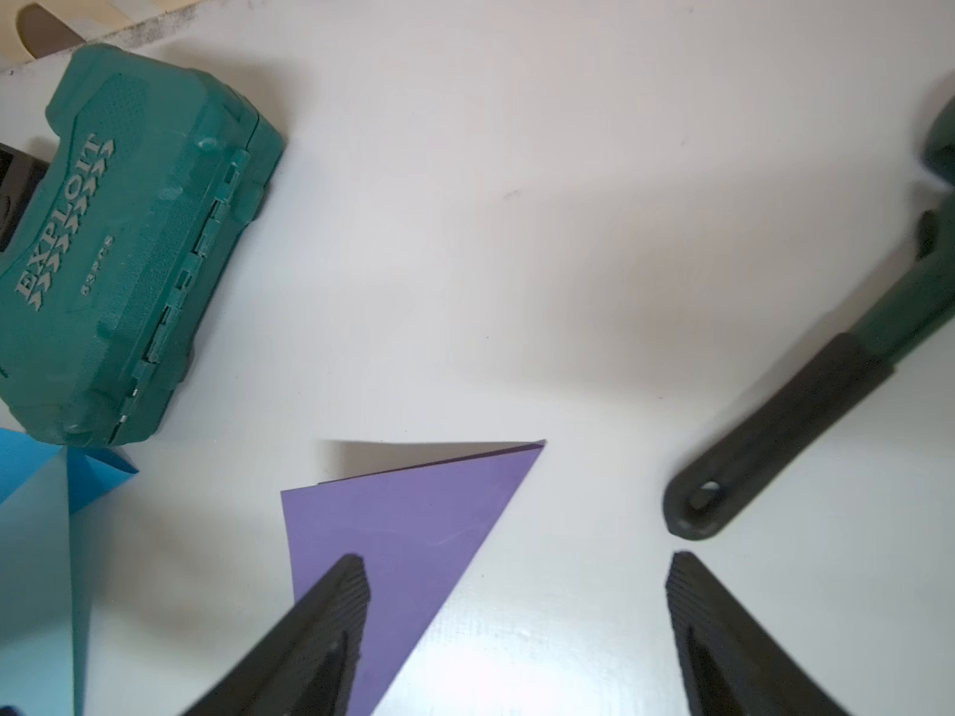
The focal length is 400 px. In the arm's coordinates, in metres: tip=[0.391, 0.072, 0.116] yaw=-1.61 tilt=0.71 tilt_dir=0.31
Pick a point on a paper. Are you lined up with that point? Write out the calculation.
Paper: pixel (401, 545)
Where the gripper would land if lowered straight down: (569, 511)
Gap right in the picture ~ -0.091 m
Gap up in the picture ~ -0.022 m
Picture right, in the arm's axes = (cos(yaw), sin(yaw)) = (cos(-1.61), sin(-1.61)) = (-0.039, -0.999)
Picture up, in the arm's axes = (-sin(yaw), cos(yaw)) = (0.999, -0.039)
Move = gap right * picture right + gap up * picture up = -0.091 * (-0.039, -0.999) + (-0.022) * (0.999, -0.039) = (-0.018, 0.092) m
Goal = tip + move = (0.391, 0.072) + (-0.018, 0.092) = (0.373, 0.164) m
Distance to move = sqrt((-0.018)**2 + 0.092**2) = 0.094 m
Lined up (within 0.02 m)? 0.094 >= 0.02, so no
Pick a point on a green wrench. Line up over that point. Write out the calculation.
Green wrench: pixel (861, 346)
Where the gripper would land if lowered straight down: (569, 511)
Gap right in the picture ~ 0.124 m
Gap up in the picture ~ 0.069 m
Picture right, in the arm's axes = (cos(yaw), sin(yaw)) = (cos(-1.61), sin(-1.61)) = (-0.039, -0.999)
Picture up, in the arm's axes = (-sin(yaw), cos(yaw)) = (0.999, -0.039)
Move = gap right * picture right + gap up * picture up = 0.124 * (-0.039, -0.999) + 0.069 * (0.999, -0.039) = (0.064, -0.127) m
Goal = tip + move = (0.391, 0.072) + (0.064, -0.127) = (0.455, -0.055) m
Distance to move = sqrt(0.064**2 + (-0.127)**2) = 0.142 m
Lined up before the move (within 0.02 m)? 0.142 >= 0.02, so no
